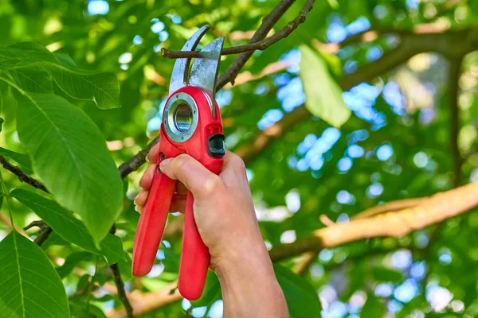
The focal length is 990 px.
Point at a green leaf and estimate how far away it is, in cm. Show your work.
Position in the image: (71, 160)
Edge pixels: (29, 95), (112, 223)
Span in pixels = sqrt((112 - 29)^2 + (223 - 95)^2) = 153 px
True span: about 9.6 cm
Depth = focal length * true span / span in pixels = 990 * 9.6 / 153 = 62.1 cm
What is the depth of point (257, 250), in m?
0.770
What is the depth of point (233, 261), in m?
0.768
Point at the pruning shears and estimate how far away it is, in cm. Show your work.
Position in the image: (197, 142)
Edge pixels: (180, 292), (206, 25)
Span in pixels = sqrt((206 - 180)^2 + (292 - 25)^2) = 268 px
True span: about 21.9 cm
Depth = focal length * true span / span in pixels = 990 * 21.9 / 268 = 80.9 cm
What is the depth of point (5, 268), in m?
0.696
